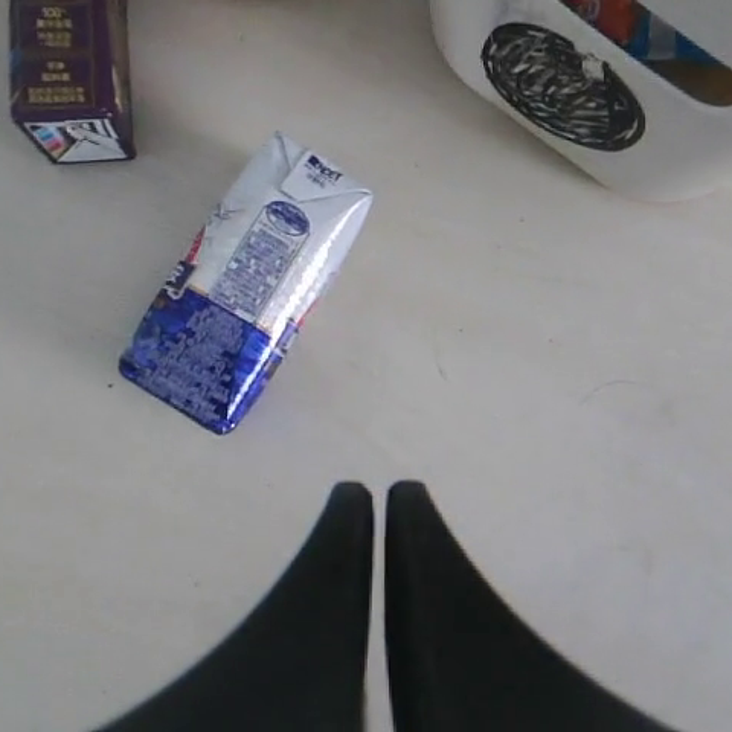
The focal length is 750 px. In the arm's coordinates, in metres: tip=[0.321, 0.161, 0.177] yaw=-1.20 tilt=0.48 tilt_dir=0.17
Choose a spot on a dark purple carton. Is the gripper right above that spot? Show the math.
Dark purple carton: at (69, 46)
Spot straight below the gripper: (333, 462)
Offset right in the image ≈ -0.096 m
Offset up in the image ≈ 0.144 m
Image right, in the arm's axes = (cos(yaw), sin(yaw)) = (cos(-1.20), sin(-1.20)) = (0.362, -0.932)
Image up, in the arm's axes = (-sin(yaw), cos(yaw)) = (0.932, 0.362)
Move = offset right × image right + offset up × image up = -0.096 × (0.362, -0.932) + 0.144 × (0.932, 0.362) = (0.099, 0.142) m
Goal = tip + move = (0.321, 0.161) + (0.099, 0.142) = (0.420, 0.303) m
Distance to move = √(0.099² + 0.142²) = 0.173 m
Lined up (within 0.02 m)? 0.173 ≥ 0.02, so no
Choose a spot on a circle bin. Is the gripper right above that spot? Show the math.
Circle bin: at (639, 133)
Spot straight below the gripper: (333, 462)
Offset right in the image ≈ 0.104 m
Offset up in the image ≈ 0.122 m
Image right, in the arm's axes = (cos(yaw), sin(yaw)) = (cos(-1.20), sin(-1.20)) = (0.362, -0.932)
Image up, in the arm's axes = (-sin(yaw), cos(yaw)) = (0.932, 0.362)
Move = offset right × image right + offset up × image up = 0.104 × (0.362, -0.932) + 0.122 × (0.932, 0.362) = (0.151, -0.053) m
Goal = tip + move = (0.321, 0.161) + (0.151, -0.053) = (0.472, 0.108) m
Distance to move = √(0.151² + (-0.053)²) = 0.160 m
Lined up (within 0.02 m)? 0.160 ≥ 0.02, so no
